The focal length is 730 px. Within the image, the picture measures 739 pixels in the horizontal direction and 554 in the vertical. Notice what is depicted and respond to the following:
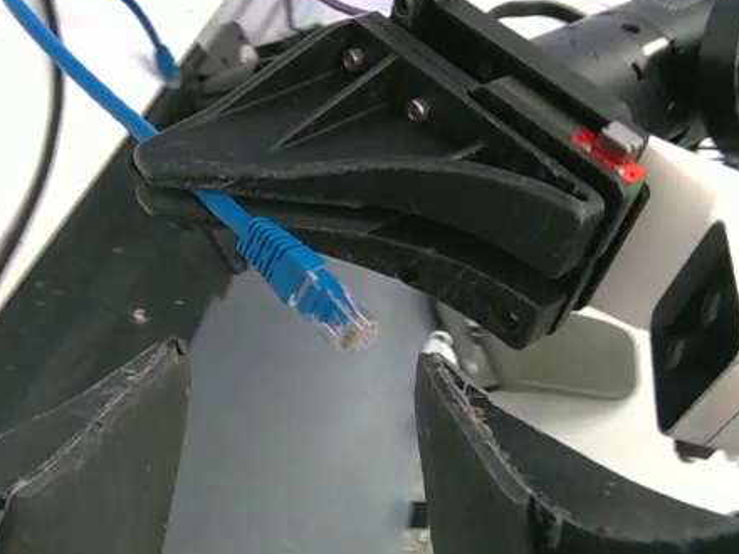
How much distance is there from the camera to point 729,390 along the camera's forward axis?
164 millimetres

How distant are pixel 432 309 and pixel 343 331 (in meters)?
0.77

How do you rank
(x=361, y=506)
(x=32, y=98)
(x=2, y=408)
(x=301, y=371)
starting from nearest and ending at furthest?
(x=2, y=408) < (x=32, y=98) < (x=301, y=371) < (x=361, y=506)

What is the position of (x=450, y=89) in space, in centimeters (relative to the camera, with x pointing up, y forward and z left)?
(5.1, 20.0, -2.2)

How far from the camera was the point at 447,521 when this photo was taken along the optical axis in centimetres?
10.6

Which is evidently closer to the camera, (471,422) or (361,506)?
(471,422)

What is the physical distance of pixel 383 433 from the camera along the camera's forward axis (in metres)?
0.77

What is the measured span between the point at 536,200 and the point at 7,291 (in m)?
0.31

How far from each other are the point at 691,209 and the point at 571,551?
149 millimetres

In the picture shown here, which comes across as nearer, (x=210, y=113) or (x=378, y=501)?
(x=210, y=113)

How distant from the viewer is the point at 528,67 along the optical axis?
199mm

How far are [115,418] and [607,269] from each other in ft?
0.49

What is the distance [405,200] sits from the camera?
196 mm

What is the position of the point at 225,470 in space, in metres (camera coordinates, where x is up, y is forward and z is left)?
(-0.142, 0.524, 0.105)

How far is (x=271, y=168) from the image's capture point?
19.5 cm

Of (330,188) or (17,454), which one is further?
(330,188)

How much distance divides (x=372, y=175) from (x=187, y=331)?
0.34 metres

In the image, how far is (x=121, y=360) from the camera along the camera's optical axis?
445 millimetres

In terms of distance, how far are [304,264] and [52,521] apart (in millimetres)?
112

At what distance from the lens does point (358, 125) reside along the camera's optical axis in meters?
0.21

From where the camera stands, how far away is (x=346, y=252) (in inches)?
8.43

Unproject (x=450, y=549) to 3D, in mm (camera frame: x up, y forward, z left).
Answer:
(-39, 104, -11)

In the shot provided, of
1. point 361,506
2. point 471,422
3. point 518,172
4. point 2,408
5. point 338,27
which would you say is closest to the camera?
point 471,422
